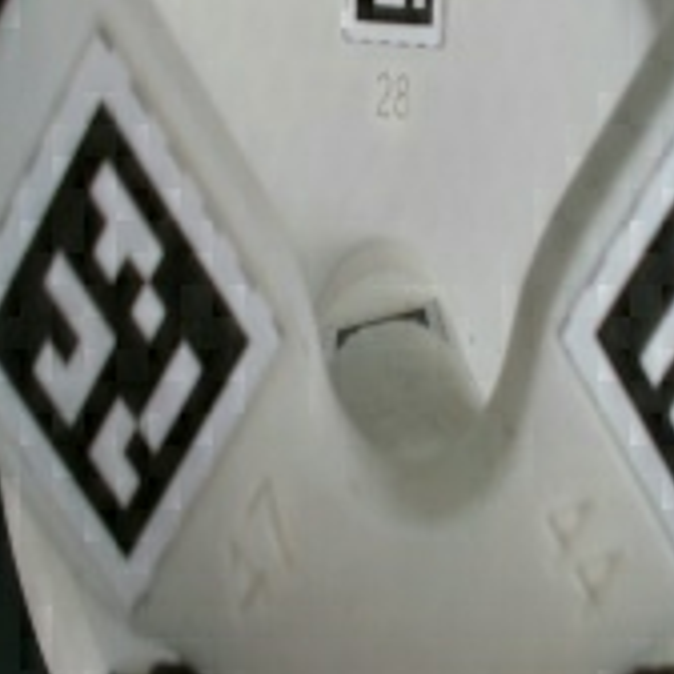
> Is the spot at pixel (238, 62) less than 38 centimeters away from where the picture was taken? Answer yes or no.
yes
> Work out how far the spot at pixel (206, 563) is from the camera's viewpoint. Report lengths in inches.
2.4 inches
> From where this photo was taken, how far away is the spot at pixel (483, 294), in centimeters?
17.5 centimeters
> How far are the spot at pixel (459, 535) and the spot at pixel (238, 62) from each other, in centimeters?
12.6 centimeters
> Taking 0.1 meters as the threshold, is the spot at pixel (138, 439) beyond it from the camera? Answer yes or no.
no
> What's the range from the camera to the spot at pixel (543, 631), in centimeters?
6.1 centimeters
